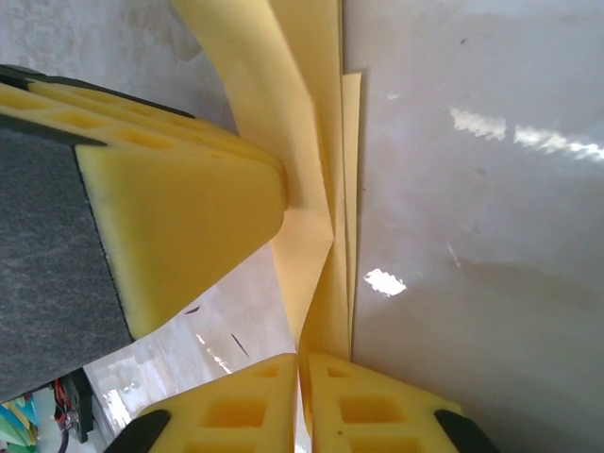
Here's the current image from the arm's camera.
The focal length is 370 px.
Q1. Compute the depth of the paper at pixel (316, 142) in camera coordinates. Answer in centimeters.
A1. 8.0 centimeters

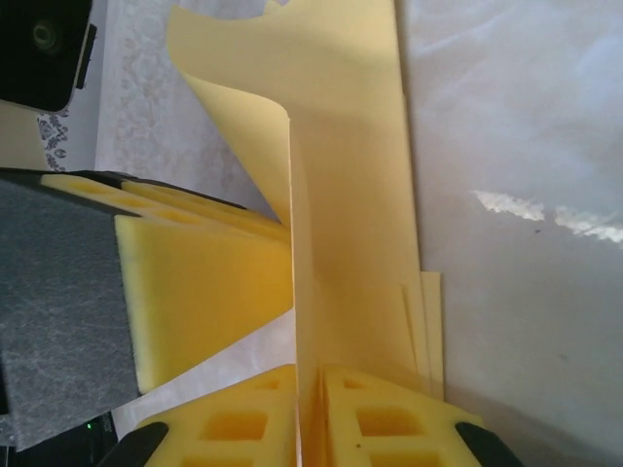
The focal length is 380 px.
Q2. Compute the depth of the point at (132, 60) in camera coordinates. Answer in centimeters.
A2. 34.3 centimeters

